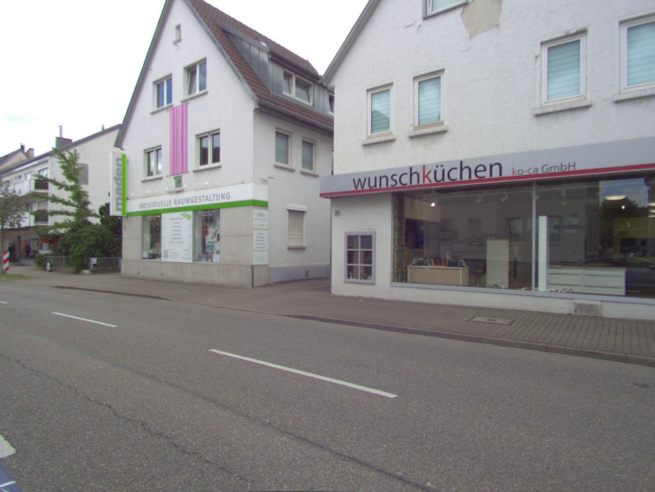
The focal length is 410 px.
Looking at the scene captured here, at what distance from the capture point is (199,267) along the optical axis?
16558mm

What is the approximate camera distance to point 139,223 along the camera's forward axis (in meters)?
19.4

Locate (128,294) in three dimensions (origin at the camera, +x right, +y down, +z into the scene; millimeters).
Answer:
(-7015, 1674, 13936)

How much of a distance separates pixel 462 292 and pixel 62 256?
28.3 m

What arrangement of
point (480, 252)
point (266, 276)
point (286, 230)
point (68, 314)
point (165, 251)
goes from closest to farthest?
point (68, 314)
point (480, 252)
point (266, 276)
point (286, 230)
point (165, 251)

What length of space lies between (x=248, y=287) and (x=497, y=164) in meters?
9.20

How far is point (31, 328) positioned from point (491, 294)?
32.5 ft

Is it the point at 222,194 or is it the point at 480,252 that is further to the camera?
the point at 222,194

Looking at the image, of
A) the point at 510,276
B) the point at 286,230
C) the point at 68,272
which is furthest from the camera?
the point at 68,272

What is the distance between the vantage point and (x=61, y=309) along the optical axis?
33.6ft

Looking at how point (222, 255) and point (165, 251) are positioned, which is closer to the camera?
point (222, 255)

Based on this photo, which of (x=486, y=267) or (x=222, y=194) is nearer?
(x=486, y=267)

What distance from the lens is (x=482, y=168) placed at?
9681mm

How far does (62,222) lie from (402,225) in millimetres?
32836

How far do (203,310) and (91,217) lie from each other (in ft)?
84.8

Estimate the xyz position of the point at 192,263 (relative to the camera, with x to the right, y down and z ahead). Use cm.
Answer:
(-571, 73, 1686)

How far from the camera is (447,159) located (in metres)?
10.8

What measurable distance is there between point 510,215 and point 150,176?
15766 mm

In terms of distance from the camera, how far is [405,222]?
12.1m

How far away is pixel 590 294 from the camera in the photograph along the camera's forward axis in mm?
8989

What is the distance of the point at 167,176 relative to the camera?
59.5ft

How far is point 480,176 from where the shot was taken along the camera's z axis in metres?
9.84

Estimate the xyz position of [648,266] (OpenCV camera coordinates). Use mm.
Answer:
(11412, 705, 15489)
